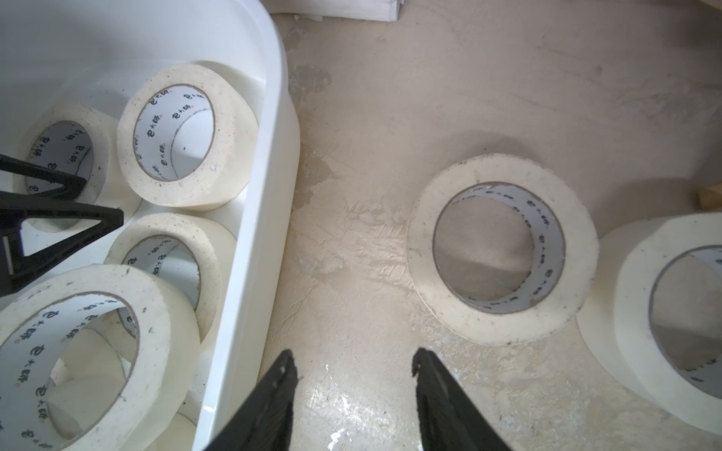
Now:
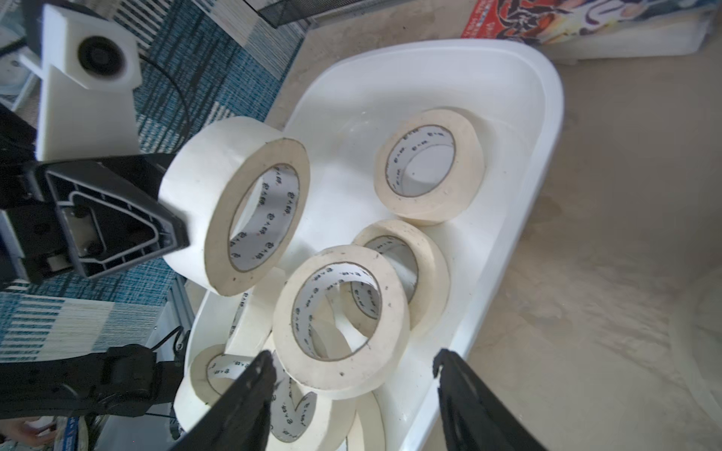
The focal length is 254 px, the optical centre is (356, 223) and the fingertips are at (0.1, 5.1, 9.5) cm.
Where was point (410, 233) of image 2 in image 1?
[181, 226]
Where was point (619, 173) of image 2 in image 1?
[363, 129]
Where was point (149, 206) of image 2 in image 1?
out of view
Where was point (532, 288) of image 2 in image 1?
[318, 248]
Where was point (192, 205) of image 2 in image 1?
out of view
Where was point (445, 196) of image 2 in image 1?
[213, 173]
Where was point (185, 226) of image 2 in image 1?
out of view
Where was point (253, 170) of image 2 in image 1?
out of view
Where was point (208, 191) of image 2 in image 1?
out of view
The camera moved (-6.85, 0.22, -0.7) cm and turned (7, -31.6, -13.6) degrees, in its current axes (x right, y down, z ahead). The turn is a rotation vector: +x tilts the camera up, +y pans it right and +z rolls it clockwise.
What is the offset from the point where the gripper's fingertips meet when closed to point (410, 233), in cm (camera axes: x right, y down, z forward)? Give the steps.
In image 1: (181, 226)
Lens distortion: small
Without the rotation = (181, 226) rotated by (-7, 31.6, 13.6) degrees = (342, 235)
Parallax in x = 342 - 410 = -68 px
Pixels from centre = 342 - 356 = -14 px
Depth = (focal length * move right - pixels from centre * move ahead) / parallax = (254 * (-6.85) - (-14) * (-0.7)) / (-68) = (-1739.9 - 9.8) / (-68) = -1749.7 / (-68) = 25.7 cm
Right of the camera = (x - centre x) * depth / focal length = (410 - 356) * 25.7 / 254 = 5.5 cm
Down from the camera = (y - centre y) * depth / focal length = (233 - 223) * 25.7 / 254 = 1.0 cm
Offset = (right, down, depth) - fingertips = (5.5, 1.0, 25.7) - (0.1, 5.1, 9.5) = (5.4, -4.1, 16.2) cm
Is that point where the fingertips would close? no
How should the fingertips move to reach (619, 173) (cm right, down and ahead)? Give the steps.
In image 1: (363, 129)
Lens distortion: small
Without the rotation = (363, 129) rotated by (-7, 31.6, 13.6) degrees = (542, 171)
Parallax in x = 542 - 619 = -77 px
Pixels from centre = 542 - 356 = 186 px
Depth = (focal length * move right - pixels from centre * move ahead) / parallax = (254 * (-6.85) - 186 * (-0.7)) / (-77) = (-1739.9 - (-130.2)) / (-77) = -1609.7 / (-77) = 20.9 cm
Right of the camera ≈ 21.8 cm
Down from the camera ≈ -3.8 cm
Offset = (right, down, depth) - fingertips = (21.8, -3.8, 20.9) - (0.1, 5.1, 9.5) = (21.7, -8.9, 11.4) cm
Is that point where the fingertips would close? no
